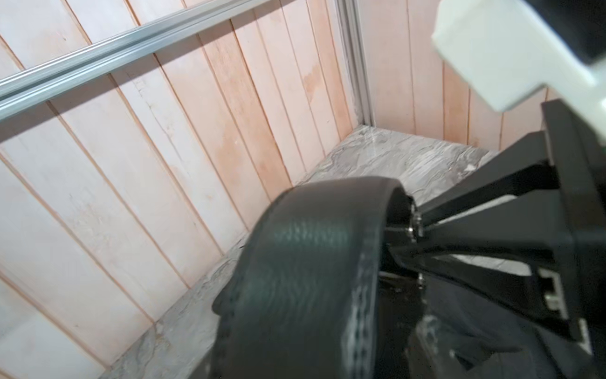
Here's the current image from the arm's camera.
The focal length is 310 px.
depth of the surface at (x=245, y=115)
I'd estimate 57 cm.
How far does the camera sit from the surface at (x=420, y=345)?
I'd estimate 8 cm.
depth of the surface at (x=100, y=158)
Maybe 43 cm.
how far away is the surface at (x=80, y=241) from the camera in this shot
That's 44 cm.
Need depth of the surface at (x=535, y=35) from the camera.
Close to 6 cm.
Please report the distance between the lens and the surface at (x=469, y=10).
It's roughly 7 cm from the lens.
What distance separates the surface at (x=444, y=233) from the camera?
The camera is 13 cm from the surface at (x=444, y=233).
